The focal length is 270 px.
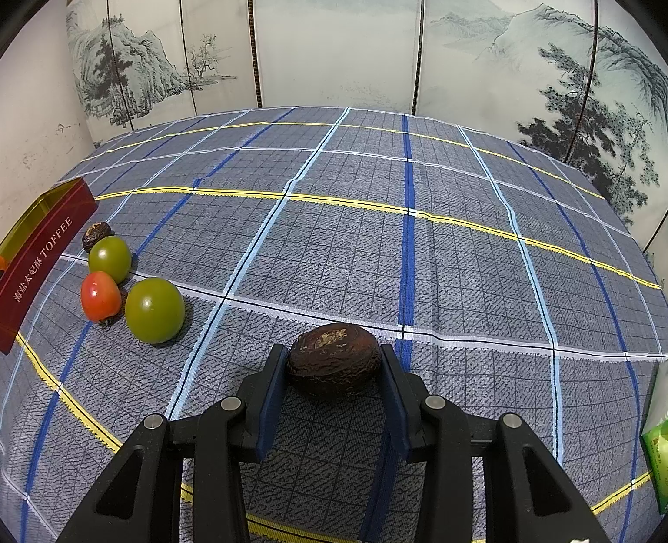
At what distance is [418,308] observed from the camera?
14.6 cm

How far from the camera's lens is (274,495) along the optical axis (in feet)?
0.268

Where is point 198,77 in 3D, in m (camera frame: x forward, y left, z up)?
(0.809, 0.568, 0.839)

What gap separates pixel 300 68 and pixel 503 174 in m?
0.698

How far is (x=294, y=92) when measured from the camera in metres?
0.711

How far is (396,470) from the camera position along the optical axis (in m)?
0.088

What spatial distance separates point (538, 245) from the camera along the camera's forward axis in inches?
7.42

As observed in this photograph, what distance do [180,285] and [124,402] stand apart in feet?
0.283

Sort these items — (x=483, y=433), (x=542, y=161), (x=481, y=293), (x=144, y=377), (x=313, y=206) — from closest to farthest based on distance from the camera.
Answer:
(x=483, y=433) < (x=144, y=377) < (x=481, y=293) < (x=313, y=206) < (x=542, y=161)

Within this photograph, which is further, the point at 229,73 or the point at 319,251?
the point at 229,73

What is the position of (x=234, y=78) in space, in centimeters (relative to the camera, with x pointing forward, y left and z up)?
(73.4, 35.5, 70.7)

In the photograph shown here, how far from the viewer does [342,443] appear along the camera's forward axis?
98 millimetres

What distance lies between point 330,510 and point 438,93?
2.862 feet

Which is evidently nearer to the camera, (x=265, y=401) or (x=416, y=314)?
(x=265, y=401)

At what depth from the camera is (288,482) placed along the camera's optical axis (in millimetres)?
86

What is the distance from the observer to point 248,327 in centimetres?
13.9

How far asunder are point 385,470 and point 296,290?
0.356ft

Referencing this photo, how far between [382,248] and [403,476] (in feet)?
0.456

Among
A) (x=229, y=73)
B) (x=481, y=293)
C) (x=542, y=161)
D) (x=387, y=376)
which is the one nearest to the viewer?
(x=387, y=376)

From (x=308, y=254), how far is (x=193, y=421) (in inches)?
4.98

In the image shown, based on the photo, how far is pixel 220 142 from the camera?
33.5cm

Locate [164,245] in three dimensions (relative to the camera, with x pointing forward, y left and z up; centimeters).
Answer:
(18.5, 13.7, 2.3)

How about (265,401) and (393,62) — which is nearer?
(265,401)
